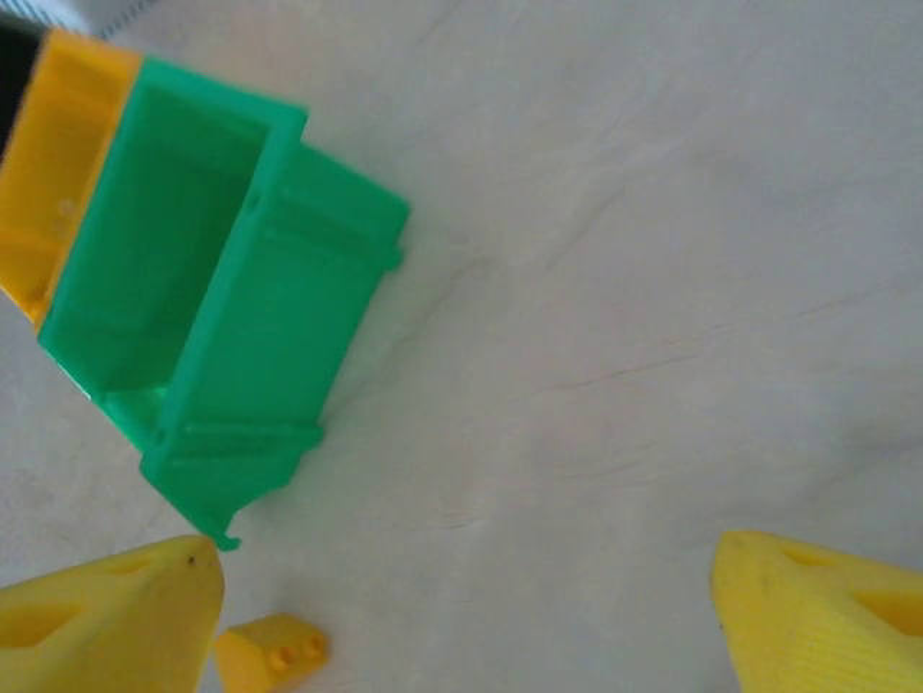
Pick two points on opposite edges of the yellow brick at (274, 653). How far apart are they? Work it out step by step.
Physical size ≈ 4.7 cm
Edges: (217, 669), (327, 639)
Apparent size = √((327 − 217)² + (669 − 639)²) = 114 px
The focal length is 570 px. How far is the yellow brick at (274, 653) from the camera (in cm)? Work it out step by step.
Distance = focal length × physical size ÷ apparent size = 570 × 4.7 ÷ 114 = 23.5 cm
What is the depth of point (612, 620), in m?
0.182
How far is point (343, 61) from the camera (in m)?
0.296
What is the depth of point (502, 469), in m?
0.211
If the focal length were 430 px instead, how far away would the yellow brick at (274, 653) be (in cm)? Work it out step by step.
Distance = focal length × physical size ÷ apparent size = 430 × 4.7 ÷ 114 = 17.7 cm
